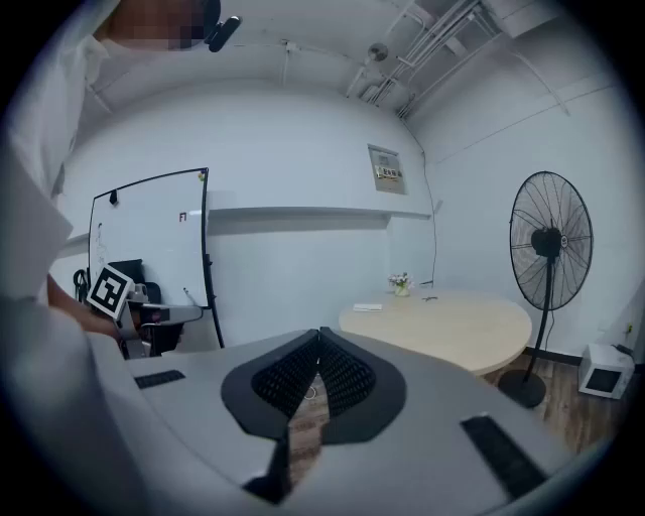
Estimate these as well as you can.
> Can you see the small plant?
yes
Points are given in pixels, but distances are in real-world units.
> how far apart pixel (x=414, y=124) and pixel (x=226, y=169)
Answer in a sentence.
The Euclidean distance from pixel (x=414, y=124) to pixel (x=226, y=169) measures 250.3 cm.
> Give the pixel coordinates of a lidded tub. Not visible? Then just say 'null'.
null
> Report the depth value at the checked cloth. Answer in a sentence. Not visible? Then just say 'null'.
null
